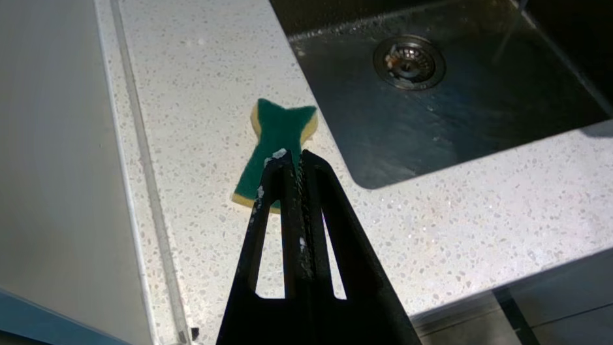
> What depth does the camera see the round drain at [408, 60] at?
0.706 m.
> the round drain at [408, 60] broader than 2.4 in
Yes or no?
Yes.
